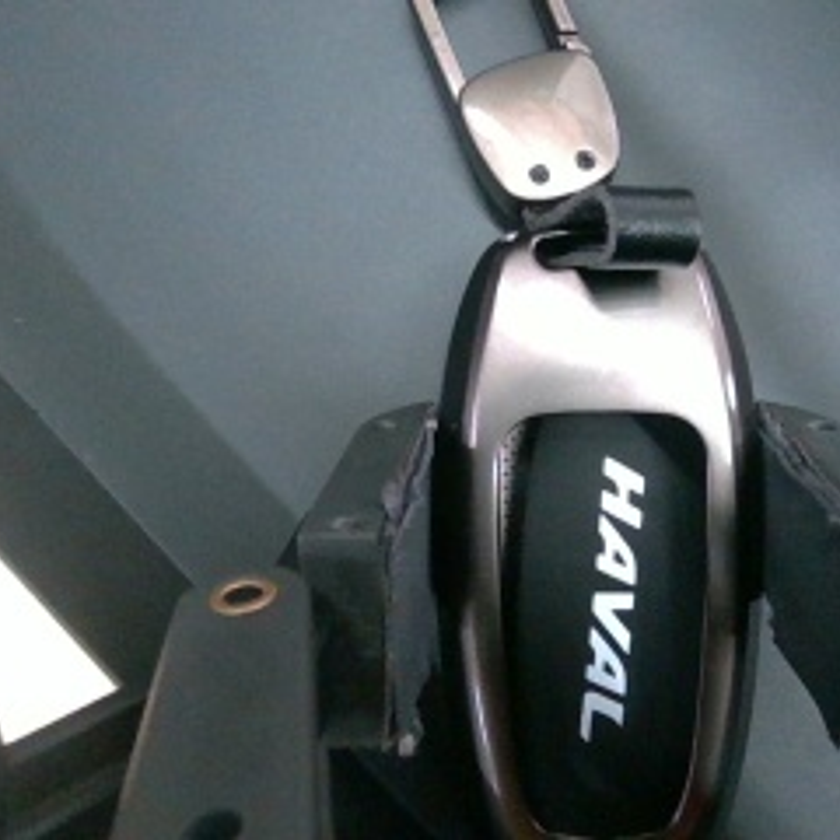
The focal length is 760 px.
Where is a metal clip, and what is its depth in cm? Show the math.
Location: (540, 120)
Edges: (459, 111), (588, 57)
Span in pixels = sqrt((588 - 459)^2 + (111 - 57)^2) = 140 px
True span ≈ 2.0 cm
Depth = focal length * true span / span in pixels = 760 * 2.0 / 140 = 10.9 cm
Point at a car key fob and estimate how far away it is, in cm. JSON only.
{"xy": [596, 579], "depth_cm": 8.8}
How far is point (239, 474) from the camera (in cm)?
11.0
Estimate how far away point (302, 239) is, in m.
0.112
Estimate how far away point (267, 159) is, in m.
0.113
